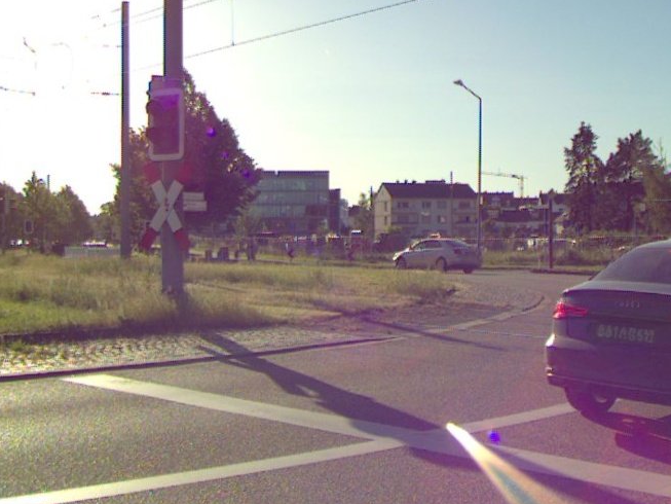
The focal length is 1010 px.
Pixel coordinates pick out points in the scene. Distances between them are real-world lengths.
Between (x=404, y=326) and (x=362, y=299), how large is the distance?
363 centimetres

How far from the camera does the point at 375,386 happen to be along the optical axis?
359 inches

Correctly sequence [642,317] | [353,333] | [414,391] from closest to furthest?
[642,317] < [414,391] < [353,333]

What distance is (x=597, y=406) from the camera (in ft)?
27.5

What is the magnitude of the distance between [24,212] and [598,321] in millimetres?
70889

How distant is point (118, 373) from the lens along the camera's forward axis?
9383mm

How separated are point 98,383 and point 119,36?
84.6 ft

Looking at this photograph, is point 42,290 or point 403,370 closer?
point 403,370

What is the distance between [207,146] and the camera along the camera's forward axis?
253 ft

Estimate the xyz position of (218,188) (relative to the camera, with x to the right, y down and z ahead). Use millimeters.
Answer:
(-9144, -4710, 77869)

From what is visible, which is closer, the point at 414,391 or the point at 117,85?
the point at 414,391

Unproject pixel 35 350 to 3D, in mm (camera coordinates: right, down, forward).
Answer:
(-3172, 988, 10548)

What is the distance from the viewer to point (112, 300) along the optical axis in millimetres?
13256

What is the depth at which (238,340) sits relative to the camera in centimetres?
1182

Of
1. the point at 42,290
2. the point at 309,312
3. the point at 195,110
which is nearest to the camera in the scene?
the point at 309,312

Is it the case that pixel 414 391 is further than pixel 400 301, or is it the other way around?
pixel 400 301

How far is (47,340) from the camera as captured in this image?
11.1 metres

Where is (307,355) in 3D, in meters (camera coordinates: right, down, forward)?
(-0.31, 1.07, 11.06)

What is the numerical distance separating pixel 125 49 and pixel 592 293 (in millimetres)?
28183

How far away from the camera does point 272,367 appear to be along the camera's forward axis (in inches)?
394

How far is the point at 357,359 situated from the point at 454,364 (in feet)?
3.33

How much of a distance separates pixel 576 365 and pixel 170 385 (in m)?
3.58

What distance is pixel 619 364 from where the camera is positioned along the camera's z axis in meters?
6.87
